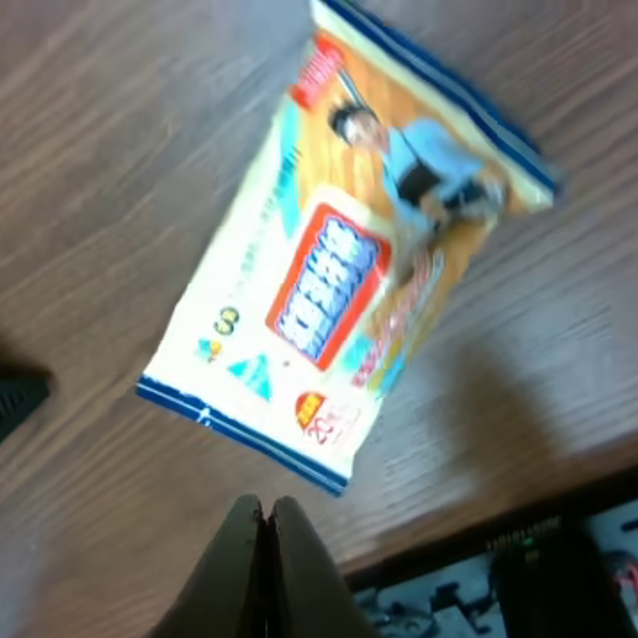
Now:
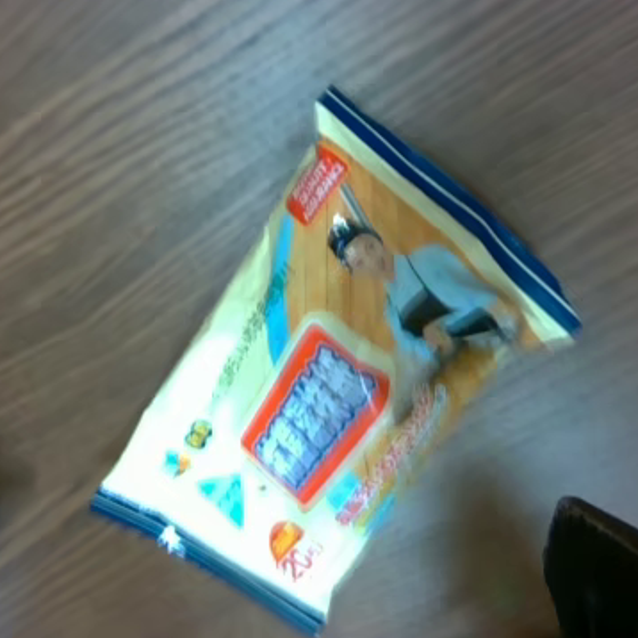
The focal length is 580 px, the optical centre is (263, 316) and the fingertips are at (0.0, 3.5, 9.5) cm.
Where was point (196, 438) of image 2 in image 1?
[225, 325]
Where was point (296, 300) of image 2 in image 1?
[305, 179]
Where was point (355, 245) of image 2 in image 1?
[353, 122]
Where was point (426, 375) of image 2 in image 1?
[425, 243]
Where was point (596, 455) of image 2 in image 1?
[584, 322]
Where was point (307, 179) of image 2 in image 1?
[307, 67]
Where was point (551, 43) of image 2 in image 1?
out of view
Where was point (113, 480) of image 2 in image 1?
[152, 368]
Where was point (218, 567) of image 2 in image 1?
[250, 442]
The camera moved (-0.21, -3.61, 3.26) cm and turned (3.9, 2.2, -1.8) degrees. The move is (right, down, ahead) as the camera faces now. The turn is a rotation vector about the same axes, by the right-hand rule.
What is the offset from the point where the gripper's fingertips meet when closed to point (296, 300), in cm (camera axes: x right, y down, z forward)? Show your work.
In image 1: (305, 179)
Lens distortion: small
Without the rotation = (305, 179) rotated by (-3.9, -2.2, 1.8) degrees = (286, 221)
Shift in y = 221 - 300 = -79 px
Pixels from centre = 221 - 316 = -95 px
Depth = (focal length * move down - pixels from centre * move ahead) / shift = (580 * (-3.61) - (-95) * 3.26) / (-79) = (-2093.8 - (-309.7)) / (-79) = -1784.1 / (-79) = 22.6 cm
Right of the camera = (x - centre x) * depth / focal length = (296 - 263) * 22.6 / 580 = 1.3 cm
Down from the camera = (y - centre y) * depth / focal length = (300 - 316) * 22.6 / 580 = -0.6 cm
From the fingertips = (right, down, depth) - fingertips = (1.3, -0.6, 22.6) - (0.0, 3.5, 9.5) = (1.3, -4.1, 13.1) cm
Is that point where the fingertips would close? no
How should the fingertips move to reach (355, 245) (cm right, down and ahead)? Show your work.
In image 1: (353, 122)
Lens distortion: small
Without the rotation = (353, 122) rotated by (-3.9, -2.2, 1.8) degrees = (334, 168)
Shift in y = 168 - 245 = -77 px
Pixels from centre = 168 - 316 = -148 px
Depth = (focal length * move down - pixels from centre * move ahead) / shift = (580 * (-3.61) - (-148) * 3.26) / (-77) = (-2093.8 - (-482.48)) / (-77) = -1611.32 / (-77) = 20.9 cm
Right of the camera = (x - centre x) * depth / focal length = (355 - 263) * 20.9 / 580 = 3.3 cm
Down from the camera = (y - centre y) * depth / focal length = (245 - 316) * 20.9 / 580 = -2.6 cm
From the fingertips = (right, down, depth) - fingertips = (3.3, -2.6, 20.9) - (0.0, 3.5, 9.5) = (3.3, -6.1, 11.4) cm
Is that point where the fingertips would close? no
